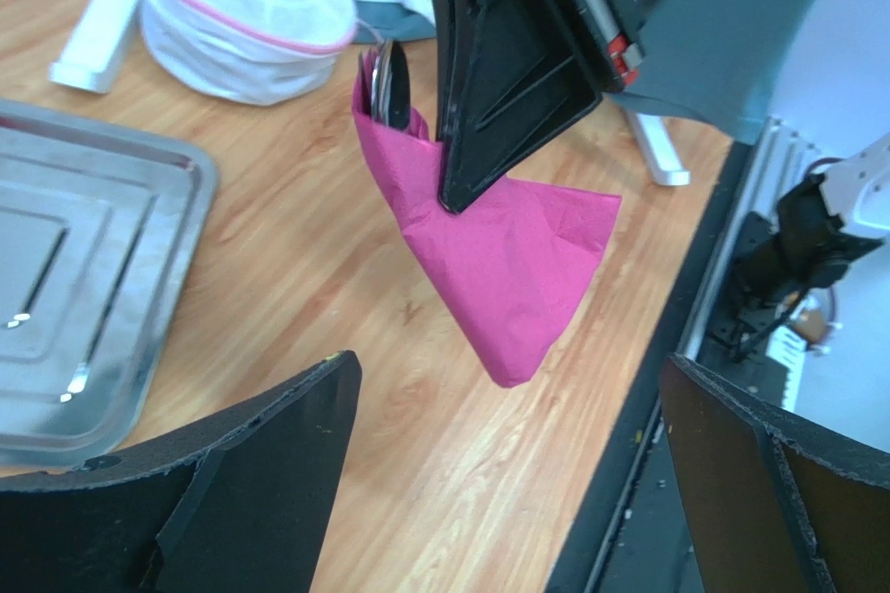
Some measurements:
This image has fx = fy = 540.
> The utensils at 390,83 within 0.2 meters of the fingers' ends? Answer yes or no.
Yes
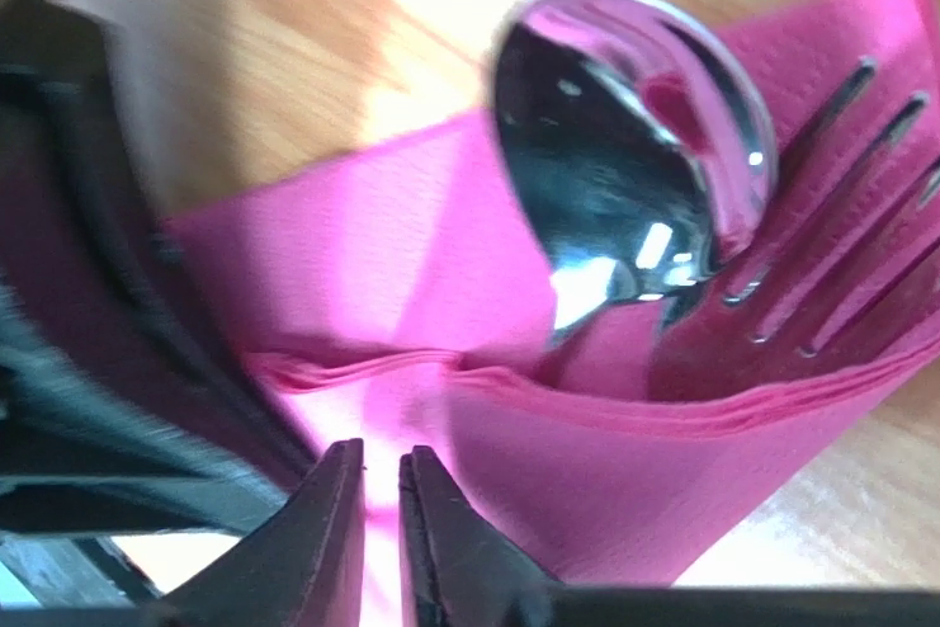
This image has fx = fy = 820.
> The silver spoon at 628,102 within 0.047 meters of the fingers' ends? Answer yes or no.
No
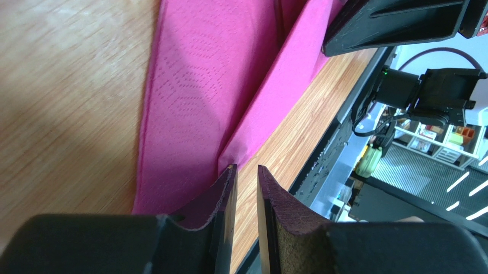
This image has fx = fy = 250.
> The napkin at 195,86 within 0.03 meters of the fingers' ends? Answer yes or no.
No
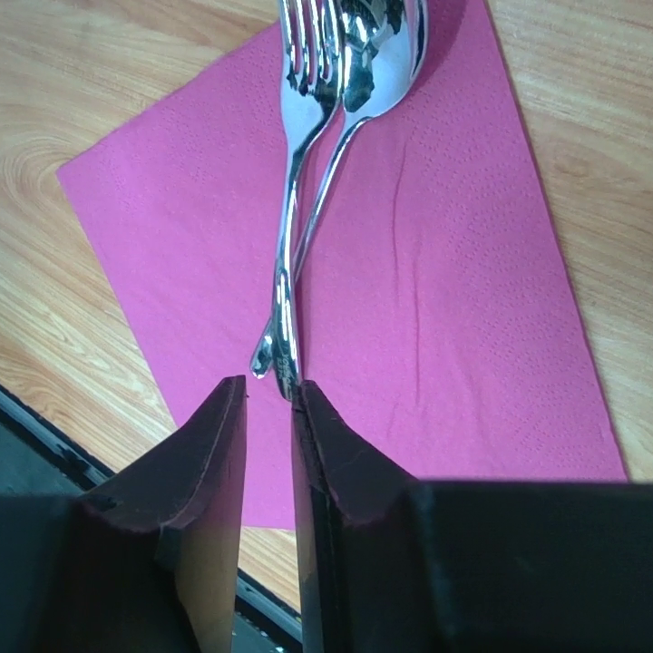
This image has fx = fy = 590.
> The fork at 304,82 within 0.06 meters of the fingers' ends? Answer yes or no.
No
